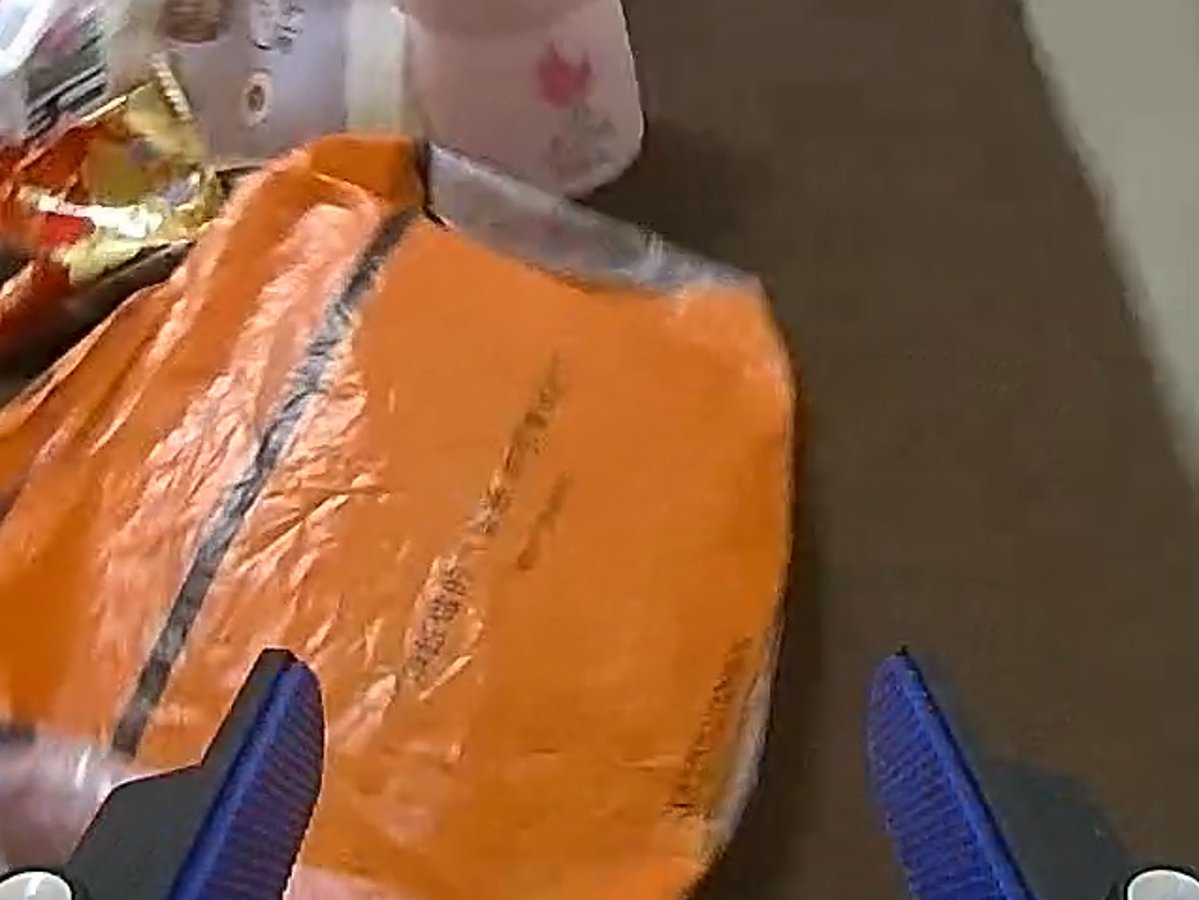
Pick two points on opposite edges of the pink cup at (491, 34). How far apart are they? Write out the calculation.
True size ~ 4.9 cm
Opposite edges: (403, 45), (626, 19)
Size in pixels = sqrt((626 - 403)**2 + (45 - 19)**2) = 225 px
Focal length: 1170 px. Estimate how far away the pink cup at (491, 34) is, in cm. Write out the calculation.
Distance from the camera = focal length * true size / size in pixels = 1170 * 4.9 / 225 = 25.5 cm
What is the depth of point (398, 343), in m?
0.177
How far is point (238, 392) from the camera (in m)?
0.169
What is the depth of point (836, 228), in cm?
25.2
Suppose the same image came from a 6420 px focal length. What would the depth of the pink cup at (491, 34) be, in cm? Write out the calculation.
Distance from the camera = focal length * true size / size in pixels = 6420 * 4.9 / 225 = 139.8 cm
